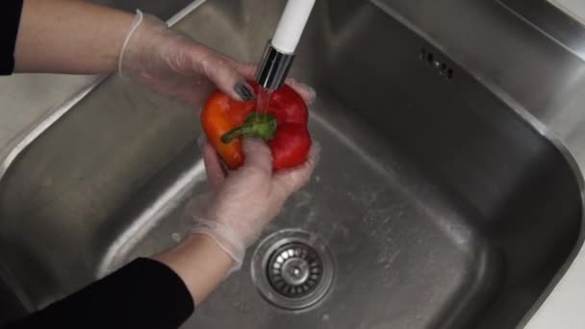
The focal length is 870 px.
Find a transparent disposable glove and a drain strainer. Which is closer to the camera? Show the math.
Transparent disposable glove: at (184, 64), depth ≈ 79.8 cm
Drain strainer: at (292, 269), depth ≈ 97.3 cm
Compare the depths: 79.8 < 97.3
Closer to the camera: transparent disposable glove
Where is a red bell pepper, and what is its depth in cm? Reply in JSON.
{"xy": [259, 126], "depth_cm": 77.4}
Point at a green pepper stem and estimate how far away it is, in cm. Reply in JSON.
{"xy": [253, 128], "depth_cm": 77.1}
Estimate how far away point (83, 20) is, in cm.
77.5
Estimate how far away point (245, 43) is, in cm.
99.4
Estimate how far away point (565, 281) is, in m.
0.734
